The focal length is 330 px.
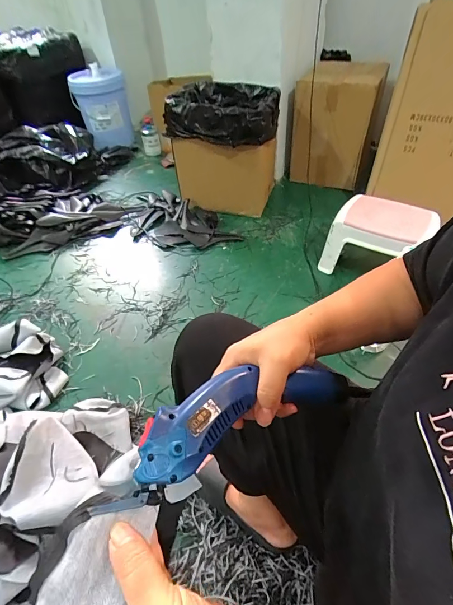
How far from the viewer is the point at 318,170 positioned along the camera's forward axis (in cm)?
152.8

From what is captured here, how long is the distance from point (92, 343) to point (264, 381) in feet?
2.744

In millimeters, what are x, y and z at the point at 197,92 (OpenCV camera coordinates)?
(-115, -824, 1305)

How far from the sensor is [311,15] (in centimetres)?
141.6

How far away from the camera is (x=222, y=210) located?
1.461 meters

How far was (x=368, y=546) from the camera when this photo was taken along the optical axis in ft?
0.889

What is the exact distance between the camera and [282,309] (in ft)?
3.441

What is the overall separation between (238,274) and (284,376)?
2.952 feet

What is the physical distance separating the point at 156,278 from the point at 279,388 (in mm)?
961

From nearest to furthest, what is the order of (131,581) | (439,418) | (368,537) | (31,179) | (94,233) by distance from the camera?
(131,581) → (439,418) → (368,537) → (94,233) → (31,179)

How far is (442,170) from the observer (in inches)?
45.52

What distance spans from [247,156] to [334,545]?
3.947 ft

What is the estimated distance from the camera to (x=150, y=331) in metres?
1.015

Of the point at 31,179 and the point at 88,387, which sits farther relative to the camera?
the point at 31,179

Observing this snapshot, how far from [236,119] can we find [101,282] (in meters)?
0.730

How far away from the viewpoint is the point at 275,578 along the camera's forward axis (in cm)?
57.8

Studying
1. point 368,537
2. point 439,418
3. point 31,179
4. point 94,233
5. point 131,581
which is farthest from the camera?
point 31,179

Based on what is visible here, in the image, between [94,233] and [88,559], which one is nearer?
[88,559]

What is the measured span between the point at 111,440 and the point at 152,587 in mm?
635

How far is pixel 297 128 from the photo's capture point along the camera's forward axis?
1.432 meters

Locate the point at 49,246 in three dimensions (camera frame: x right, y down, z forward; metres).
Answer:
(-0.699, -0.222, 1.310)

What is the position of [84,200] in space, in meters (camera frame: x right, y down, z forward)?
(-0.620, -0.442, 1.446)
